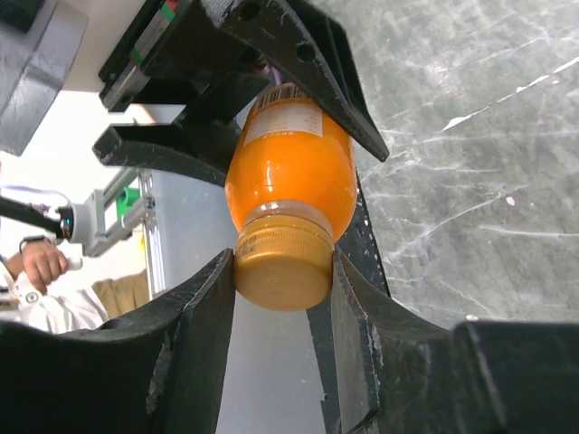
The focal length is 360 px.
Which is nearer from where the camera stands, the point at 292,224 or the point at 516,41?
the point at 292,224

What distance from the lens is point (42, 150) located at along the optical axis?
204.8cm

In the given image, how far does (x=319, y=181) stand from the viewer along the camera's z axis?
155 millimetres

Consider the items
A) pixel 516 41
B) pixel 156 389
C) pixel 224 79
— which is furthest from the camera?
pixel 516 41

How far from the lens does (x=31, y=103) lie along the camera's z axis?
0.101m

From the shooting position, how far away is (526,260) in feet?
0.917

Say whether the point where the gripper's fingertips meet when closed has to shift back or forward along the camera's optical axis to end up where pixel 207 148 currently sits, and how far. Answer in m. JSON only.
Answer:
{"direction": "forward", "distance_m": 0.045}

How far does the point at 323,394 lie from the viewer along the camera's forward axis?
1.353ft

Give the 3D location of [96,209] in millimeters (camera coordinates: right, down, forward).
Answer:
(-537, -16, 949)

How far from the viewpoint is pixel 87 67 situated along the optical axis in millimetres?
142

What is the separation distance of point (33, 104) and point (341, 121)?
124 millimetres

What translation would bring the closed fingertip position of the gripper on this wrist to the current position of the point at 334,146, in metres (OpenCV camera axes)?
(0.023, -0.051, 0.016)

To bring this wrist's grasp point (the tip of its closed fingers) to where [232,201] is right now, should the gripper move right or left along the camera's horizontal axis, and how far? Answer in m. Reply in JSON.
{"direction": "left", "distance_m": 0.025}

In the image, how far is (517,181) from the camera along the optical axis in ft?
0.943

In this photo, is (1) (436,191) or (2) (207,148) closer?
(2) (207,148)

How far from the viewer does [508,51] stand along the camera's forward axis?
0.975 ft

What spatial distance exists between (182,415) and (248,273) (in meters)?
0.056

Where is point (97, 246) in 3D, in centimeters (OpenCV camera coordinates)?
(-53.0, 8.3, 94.0)

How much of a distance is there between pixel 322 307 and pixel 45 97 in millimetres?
364

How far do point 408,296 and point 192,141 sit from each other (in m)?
0.260

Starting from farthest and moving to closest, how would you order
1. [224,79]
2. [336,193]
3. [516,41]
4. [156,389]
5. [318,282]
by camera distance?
[516,41], [224,79], [336,193], [318,282], [156,389]

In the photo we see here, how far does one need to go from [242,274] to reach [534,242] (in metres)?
0.251

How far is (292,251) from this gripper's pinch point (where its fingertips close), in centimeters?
2.1

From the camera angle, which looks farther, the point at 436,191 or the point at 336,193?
the point at 436,191

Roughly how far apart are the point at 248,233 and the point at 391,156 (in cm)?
26.8

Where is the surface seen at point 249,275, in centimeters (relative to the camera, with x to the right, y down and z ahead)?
(-1.8, 2.3, 13.5)

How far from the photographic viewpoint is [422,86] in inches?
13.80
